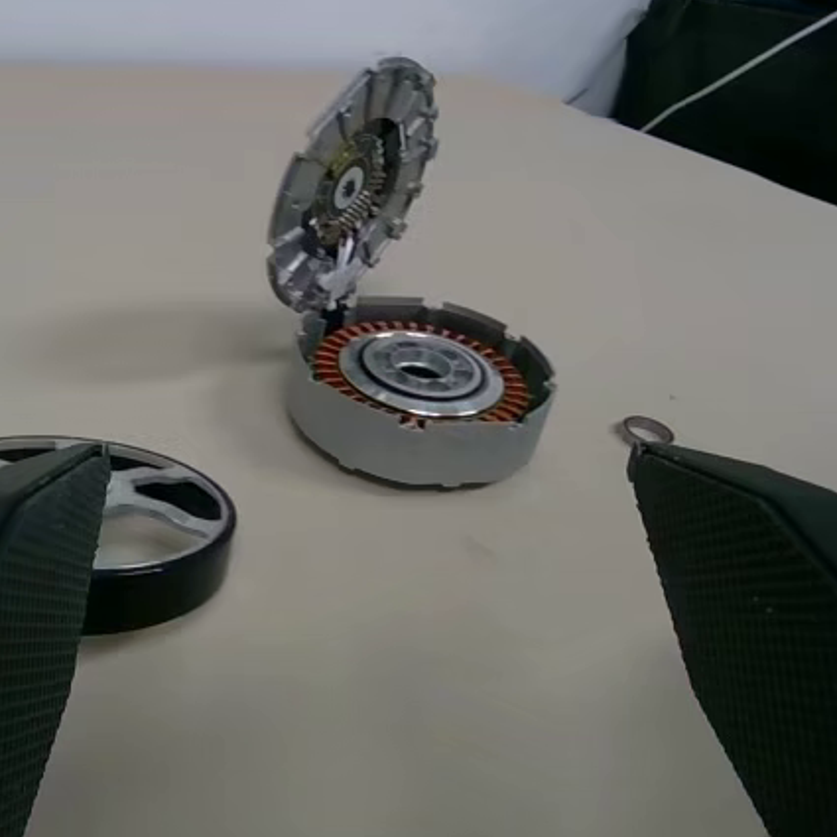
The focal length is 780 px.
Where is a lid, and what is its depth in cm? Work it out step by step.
Location: (349, 190)
Edges: (296, 310), (407, 59)
Size in the image = √((407 − 296)² + (310 − 59)²) = 274 px
True size ≈ 8.9 cm
Depth = focal length × true size / size in the image = 780 × 8.9 / 274 = 25.3 cm
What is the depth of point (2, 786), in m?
0.07
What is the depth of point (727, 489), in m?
0.08
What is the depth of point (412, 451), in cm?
24.4
